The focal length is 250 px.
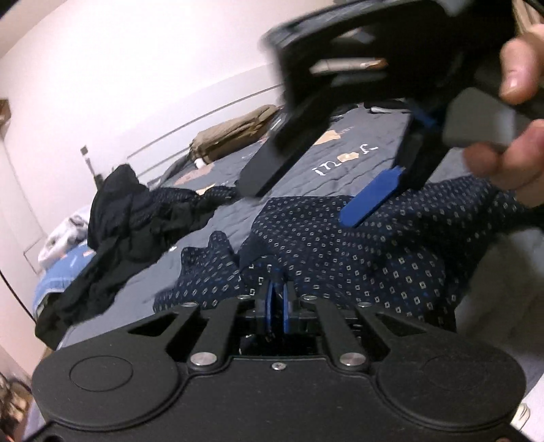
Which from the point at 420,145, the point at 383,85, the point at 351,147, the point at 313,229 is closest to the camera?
the point at 383,85

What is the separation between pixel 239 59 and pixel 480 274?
1.98m

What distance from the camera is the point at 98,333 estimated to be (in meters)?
0.33

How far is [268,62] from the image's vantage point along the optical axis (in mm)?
1672

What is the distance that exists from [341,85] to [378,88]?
0.063 feet

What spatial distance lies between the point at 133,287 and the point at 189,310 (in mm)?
446

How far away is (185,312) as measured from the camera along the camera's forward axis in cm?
8.6

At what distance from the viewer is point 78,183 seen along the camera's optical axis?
1.56 meters

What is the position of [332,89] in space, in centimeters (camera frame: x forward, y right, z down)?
(8.6, 2.0, -5.1)

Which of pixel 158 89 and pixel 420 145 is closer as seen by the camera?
pixel 420 145

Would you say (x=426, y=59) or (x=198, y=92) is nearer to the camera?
(x=426, y=59)

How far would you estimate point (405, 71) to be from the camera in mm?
86

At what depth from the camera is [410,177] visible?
0.15 m

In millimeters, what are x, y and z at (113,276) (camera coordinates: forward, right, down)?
(465, -365, 117)

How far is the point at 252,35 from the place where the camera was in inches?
61.92

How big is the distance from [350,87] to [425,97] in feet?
0.15

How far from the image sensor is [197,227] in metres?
0.57

